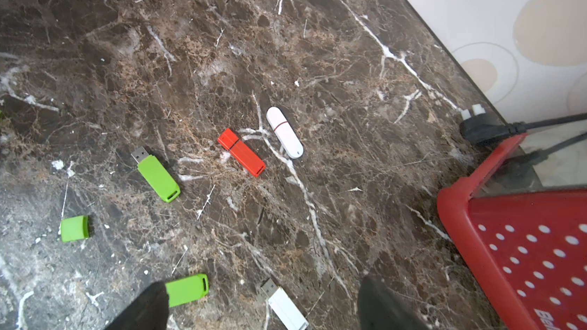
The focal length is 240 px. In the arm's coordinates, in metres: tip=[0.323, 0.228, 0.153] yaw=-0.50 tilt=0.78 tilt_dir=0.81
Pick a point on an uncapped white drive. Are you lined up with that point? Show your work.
Uncapped white drive: pixel (284, 309)
Where the gripper would land if lowered straight down: (231, 256)
Error right in the image ≈ 0.051 m
Error up in the image ≈ -0.043 m
Image right, in the arm's axes = (cos(yaw), sin(yaw)) = (cos(-0.50), sin(-0.50)) = (0.878, -0.479)
Image up, in the arm's axes = (-sin(yaw), cos(yaw)) = (0.479, 0.878)
Move = error right × image right + error up × image up = 0.051 × (0.878, -0.479) + (-0.043) × (0.479, 0.878) = (0.024, -0.062) m
Target = tip + move = (0.323, 0.228) + (0.024, -0.062) = (0.347, 0.166) m
Length of the move = √(0.024² + (-0.062)²) = 0.066 m
Lined up (within 0.02 m)? 0.066 ≥ 0.02, so no
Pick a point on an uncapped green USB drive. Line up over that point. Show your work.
Uncapped green USB drive: pixel (159, 176)
Where the gripper would land if lowered straight down: (231, 256)
Error right in the image ≈ -0.071 m
Error up in the image ≈ 0.067 m
Image right, in the arm's axes = (cos(yaw), sin(yaw)) = (cos(-0.50), sin(-0.50)) = (0.878, -0.479)
Image up, in the arm's axes = (-sin(yaw), cos(yaw)) = (0.479, 0.878)
Move = error right × image right + error up × image up = -0.071 × (0.878, -0.479) + 0.067 × (0.479, 0.878) = (-0.030, 0.093) m
Target = tip + move = (0.323, 0.228) + (-0.030, 0.093) = (0.293, 0.321) m
Length of the move = √((-0.030)² + 0.093²) = 0.098 m
Lined up before the move (within 0.02 m)? 0.098 ≥ 0.02, so no
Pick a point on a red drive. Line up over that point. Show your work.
Red drive: pixel (241, 152)
Where the gripper would land if lowered straight down: (231, 256)
Error right in the image ≈ 0.006 m
Error up in the image ≈ 0.094 m
Image right, in the arm's axes = (cos(yaw), sin(yaw)) = (cos(-0.50), sin(-0.50)) = (0.878, -0.479)
Image up, in the arm's axes = (-sin(yaw), cos(yaw)) = (0.479, 0.878)
Move = error right × image right + error up × image up = 0.006 × (0.878, -0.479) + 0.094 × (0.479, 0.878) = (0.050, 0.080) m
Target = tip + move = (0.323, 0.228) + (0.050, 0.080) = (0.373, 0.308) m
Length of the move = √(0.050² + 0.080²) = 0.094 m
Lined up before the move (within 0.02 m)? 0.094 ≥ 0.02, so no
